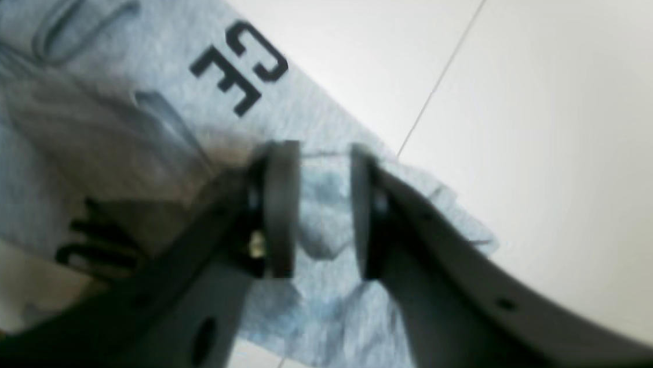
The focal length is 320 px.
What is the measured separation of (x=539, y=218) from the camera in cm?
26.9

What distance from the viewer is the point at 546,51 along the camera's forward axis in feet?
0.805

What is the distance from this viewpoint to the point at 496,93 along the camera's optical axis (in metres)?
0.236

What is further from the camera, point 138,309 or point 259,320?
point 259,320

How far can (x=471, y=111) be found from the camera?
0.230m

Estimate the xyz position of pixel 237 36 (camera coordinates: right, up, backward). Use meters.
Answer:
(-0.049, 0.081, -0.175)

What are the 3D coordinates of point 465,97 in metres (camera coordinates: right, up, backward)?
(0.098, 0.061, -0.227)

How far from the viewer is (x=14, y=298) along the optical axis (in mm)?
160

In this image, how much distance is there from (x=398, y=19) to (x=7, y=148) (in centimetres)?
22.5

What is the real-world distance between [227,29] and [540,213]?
0.275 meters

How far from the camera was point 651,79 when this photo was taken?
0.941ft

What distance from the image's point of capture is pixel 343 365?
0.736 ft

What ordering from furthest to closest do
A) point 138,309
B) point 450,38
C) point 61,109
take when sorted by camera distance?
point 450,38 > point 61,109 > point 138,309

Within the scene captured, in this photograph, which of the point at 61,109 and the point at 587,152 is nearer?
the point at 61,109

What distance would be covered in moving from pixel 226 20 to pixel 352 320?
0.659ft

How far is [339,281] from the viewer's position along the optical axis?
0.691 ft

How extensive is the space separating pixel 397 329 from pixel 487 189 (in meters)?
0.126

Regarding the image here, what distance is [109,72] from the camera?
157 millimetres

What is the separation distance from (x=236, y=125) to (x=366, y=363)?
0.612 feet

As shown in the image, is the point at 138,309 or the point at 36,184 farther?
the point at 36,184

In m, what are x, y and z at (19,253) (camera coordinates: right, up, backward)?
(-0.157, -0.036, -0.158)

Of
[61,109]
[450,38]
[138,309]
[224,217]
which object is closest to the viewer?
[138,309]

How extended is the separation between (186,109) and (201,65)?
0.99 inches
